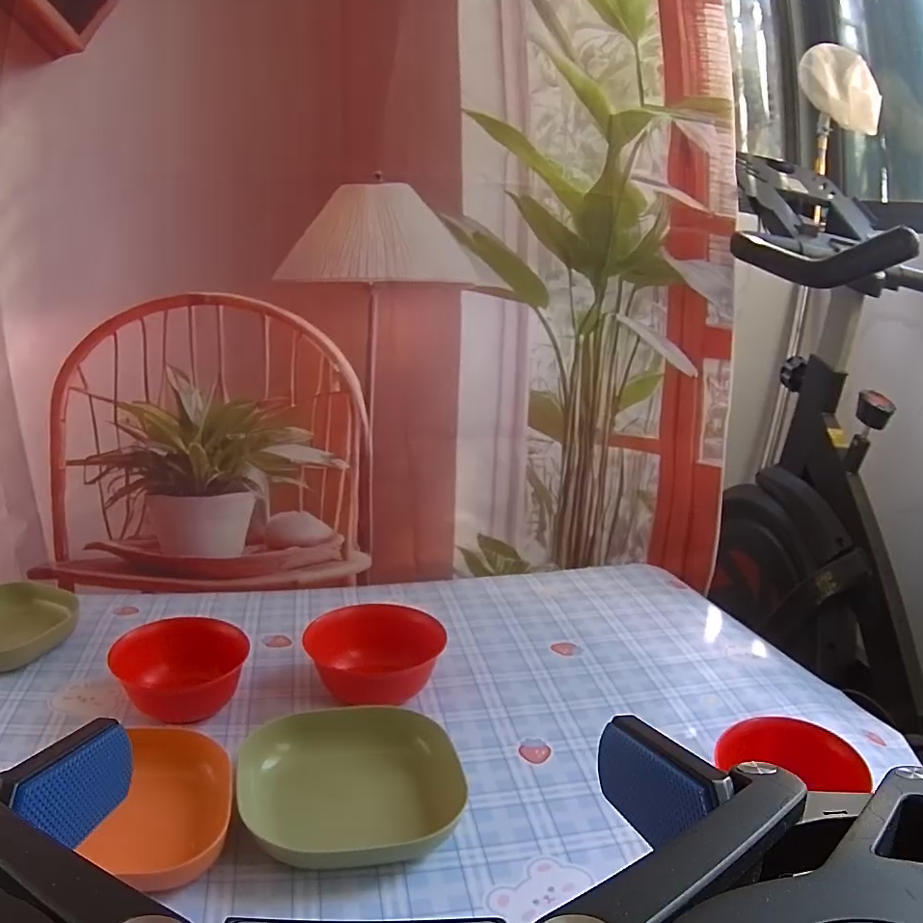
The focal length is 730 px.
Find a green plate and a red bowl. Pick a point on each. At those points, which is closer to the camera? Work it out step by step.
Green plate: at (352, 787), depth ≈ 49.4 cm
Red bowl: at (192, 652), depth ≈ 62.4 cm
Compare the depths: 49.4 < 62.4
Answer: green plate
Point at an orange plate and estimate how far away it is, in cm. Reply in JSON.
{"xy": [165, 834], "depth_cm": 44.6}
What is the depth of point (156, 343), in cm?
84.8
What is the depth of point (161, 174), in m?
0.764
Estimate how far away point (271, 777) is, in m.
0.498
